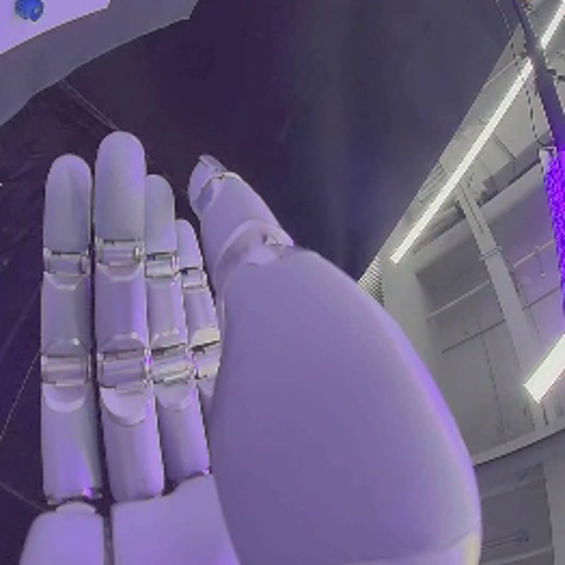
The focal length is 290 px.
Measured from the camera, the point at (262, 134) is 108.0 centimetres away.
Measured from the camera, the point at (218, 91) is 95.9 centimetres away.
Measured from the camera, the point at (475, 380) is 224.3 centimetres away.
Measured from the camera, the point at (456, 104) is 115.2 centimetres away.
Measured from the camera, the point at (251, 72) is 95.2 centimetres away.
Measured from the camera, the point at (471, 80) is 110.6 centimetres away.
